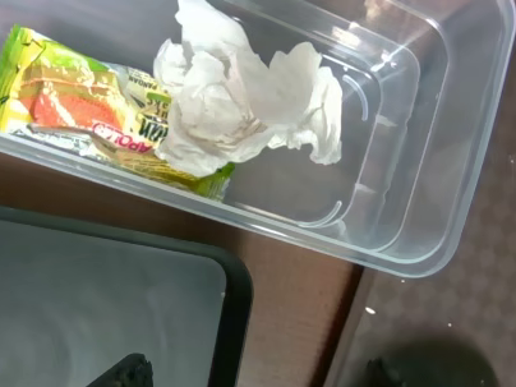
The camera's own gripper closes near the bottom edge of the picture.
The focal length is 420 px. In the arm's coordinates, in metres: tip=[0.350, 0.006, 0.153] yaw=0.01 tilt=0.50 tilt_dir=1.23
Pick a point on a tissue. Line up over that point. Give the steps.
Tissue: pixel (250, 106)
Spot straight below the gripper: (207, 288)
Offset right in the picture ≈ 0.015 m
Offset up in the picture ≈ 0.093 m
Picture right, in the arm's axes = (cos(yaw), sin(yaw)) = (cos(0.01), sin(0.01)) = (1.000, 0.010)
Picture up, in the arm's axes = (-sin(yaw), cos(yaw)) = (-0.010, 1.000)
Move = offset right × picture right + offset up × picture up = 0.015 × (1.000, 0.010) + 0.093 × (-0.010, 1.000) = (0.014, 0.093) m
Goal = tip + move = (0.350, 0.006) + (0.014, 0.093) = (0.364, 0.099) m
Distance to move = √(0.014² + 0.093²) = 0.094 m
Lined up already (within 0.02 m)? 0.094 ≥ 0.02, so no
